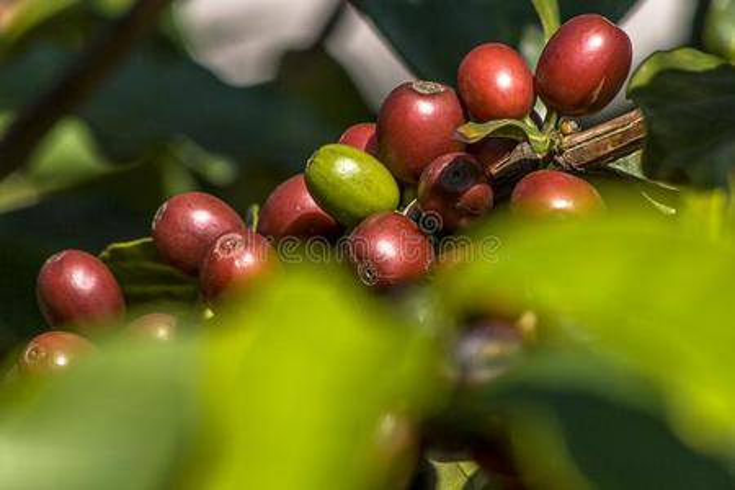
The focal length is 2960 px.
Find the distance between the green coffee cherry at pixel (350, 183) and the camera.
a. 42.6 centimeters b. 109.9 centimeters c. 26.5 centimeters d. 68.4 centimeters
a.
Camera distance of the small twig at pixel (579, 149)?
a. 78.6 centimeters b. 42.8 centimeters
b.
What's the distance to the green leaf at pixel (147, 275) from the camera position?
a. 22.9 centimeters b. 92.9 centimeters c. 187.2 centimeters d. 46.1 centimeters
d.
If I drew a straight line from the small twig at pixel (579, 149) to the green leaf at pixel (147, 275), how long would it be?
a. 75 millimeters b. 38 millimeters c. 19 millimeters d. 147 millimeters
a.
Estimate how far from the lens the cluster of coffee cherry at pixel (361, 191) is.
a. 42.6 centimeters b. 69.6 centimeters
a.
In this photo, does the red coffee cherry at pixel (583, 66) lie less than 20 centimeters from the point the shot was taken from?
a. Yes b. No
b.
